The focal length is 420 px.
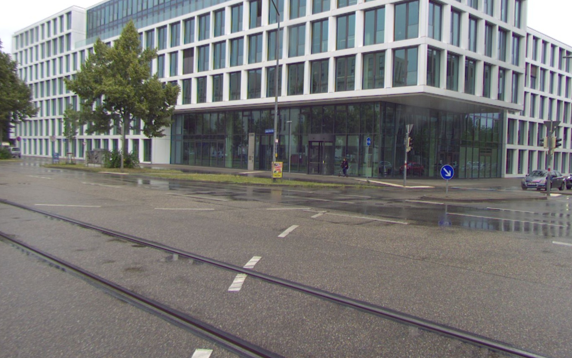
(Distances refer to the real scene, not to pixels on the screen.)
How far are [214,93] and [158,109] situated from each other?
12.1 m

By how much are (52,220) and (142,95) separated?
2730 centimetres

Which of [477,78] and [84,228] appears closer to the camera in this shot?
[84,228]

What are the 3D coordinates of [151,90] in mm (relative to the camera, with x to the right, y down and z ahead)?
(-10516, -6608, 31983)

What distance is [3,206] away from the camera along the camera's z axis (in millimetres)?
9837

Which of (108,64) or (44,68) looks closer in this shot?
(108,64)

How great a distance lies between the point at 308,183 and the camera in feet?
78.8

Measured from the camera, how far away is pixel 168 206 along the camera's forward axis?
11.3m

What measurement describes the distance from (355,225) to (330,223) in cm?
62

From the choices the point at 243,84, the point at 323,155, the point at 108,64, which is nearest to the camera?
the point at 108,64

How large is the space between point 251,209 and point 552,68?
5741 centimetres

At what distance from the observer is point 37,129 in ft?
249

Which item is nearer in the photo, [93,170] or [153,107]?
[93,170]

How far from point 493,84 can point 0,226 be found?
1527 inches

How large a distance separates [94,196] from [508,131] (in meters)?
47.4

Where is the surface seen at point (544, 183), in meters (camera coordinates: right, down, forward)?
(17.54, 0.31, 29.03)

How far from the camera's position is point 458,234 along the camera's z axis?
8.92 meters

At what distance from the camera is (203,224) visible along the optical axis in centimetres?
840

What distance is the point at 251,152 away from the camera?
43.8 meters

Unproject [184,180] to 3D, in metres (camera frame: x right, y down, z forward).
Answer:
(-5.97, 0.06, 24.31)

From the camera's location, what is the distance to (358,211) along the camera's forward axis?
39.3 feet

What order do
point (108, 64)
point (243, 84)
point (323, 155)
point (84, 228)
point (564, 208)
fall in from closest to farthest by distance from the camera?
point (84, 228) < point (564, 208) < point (108, 64) < point (323, 155) < point (243, 84)

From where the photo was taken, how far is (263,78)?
40.2 meters
